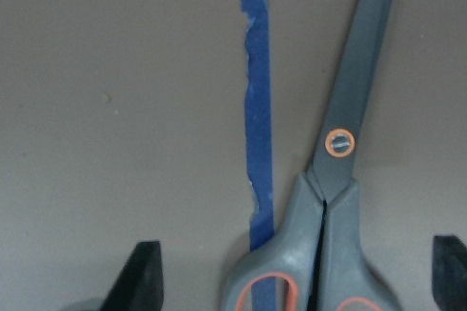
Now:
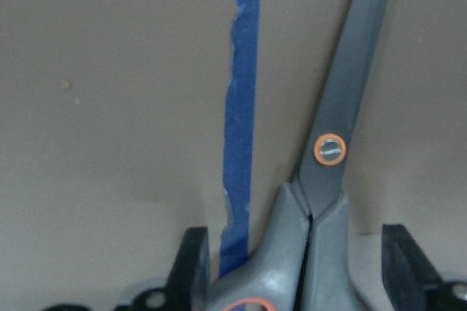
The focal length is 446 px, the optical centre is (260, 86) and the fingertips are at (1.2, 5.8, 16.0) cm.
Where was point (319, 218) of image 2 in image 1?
[332, 203]
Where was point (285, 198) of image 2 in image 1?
[300, 186]
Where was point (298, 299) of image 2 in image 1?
[316, 274]
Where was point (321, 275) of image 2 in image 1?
[335, 253]
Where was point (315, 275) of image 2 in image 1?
[330, 254]
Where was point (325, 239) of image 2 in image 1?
[338, 222]
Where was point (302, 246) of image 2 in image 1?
[317, 227]
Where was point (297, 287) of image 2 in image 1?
[314, 263]
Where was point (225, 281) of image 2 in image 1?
[252, 257]
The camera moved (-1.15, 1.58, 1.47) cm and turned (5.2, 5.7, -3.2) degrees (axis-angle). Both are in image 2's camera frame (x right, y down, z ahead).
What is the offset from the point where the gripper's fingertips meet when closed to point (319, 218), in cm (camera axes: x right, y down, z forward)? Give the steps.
Match in image 1: (332, 203)
Lens distortion: small
With the camera's turn undone = (332, 203) rotated by (-5.2, -5.7, 3.2) degrees = (281, 249)
Parallax in x = 281 − 319 = -38 px
Pixels from centre = 281 − 260 = 21 px
Depth = (focal length × move right − pixels from centre × move ahead) / parallax = (446 × (-1.15) − 21 × 1.47) / (-38) = (-512.9 − 30.87) / (-38) = -543.77 / (-38) = 14.3 cm
Right of the camera = (x − centre x) × depth / focal length = (319 − 260) × 14.3 / 446 = 1.9 cm
Down from the camera = (y − centre y) × depth / focal length = (218 − 86) × 14.3 / 446 = 4.2 cm
From the fingertips = (right, down, depth) − fingertips = (1.9, 4.2, 14.3) − (1.2, 5.8, 16.0) = (0.7, -1.6, -1.7) cm
Between the fingers? maybe
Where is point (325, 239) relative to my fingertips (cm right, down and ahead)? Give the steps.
Match in image 1: (338, 222)
Lens distortion: small
With the camera's turn undone = (338, 222) rotated by (-5.2, -5.7, 3.2) degrees = (286, 269)
Parallax in x = 286 − 325 = -39 px
Pixels from centre = 286 − 260 = 26 px
Depth = (focal length × move right − pixels from centre × move ahead) / parallax = (446 × (-1.15) − 26 × 1.47) / (-39) = (-512.9 − 38.22) / (-39) = -551.12 / (-39) = 14.1 cm
Right of the camera = (x − centre x) × depth / focal length = (325 − 260) × 14.1 / 446 = 2.1 cm
Down from the camera = (y − centre y) × depth / focal length = (239 − 86) × 14.1 / 446 = 4.8 cm
From the fingertips = (right, down, depth) − fingertips = (2.1, 4.8, 14.1) − (1.2, 5.8, 16.0) = (0.9, -1.0, -1.9) cm
Between the fingers? maybe
